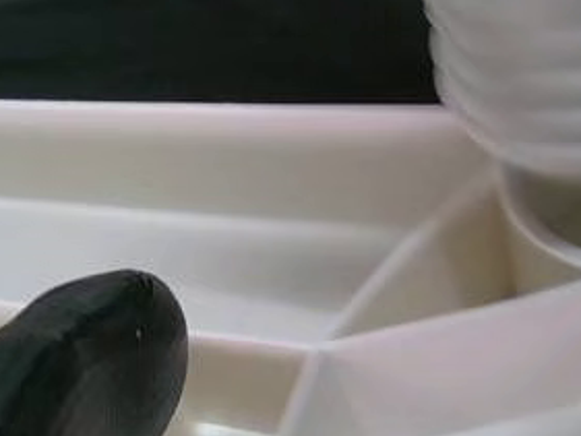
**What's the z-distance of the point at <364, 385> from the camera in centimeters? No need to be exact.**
approximately 13 centimetres

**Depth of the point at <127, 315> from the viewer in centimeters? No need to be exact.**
approximately 9 centimetres

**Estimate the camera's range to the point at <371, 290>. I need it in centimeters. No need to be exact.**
approximately 14 centimetres

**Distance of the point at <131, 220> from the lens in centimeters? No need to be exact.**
approximately 21 centimetres

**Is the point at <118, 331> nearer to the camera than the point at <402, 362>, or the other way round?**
the point at <118, 331>

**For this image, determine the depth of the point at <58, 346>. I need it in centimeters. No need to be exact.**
approximately 8 centimetres

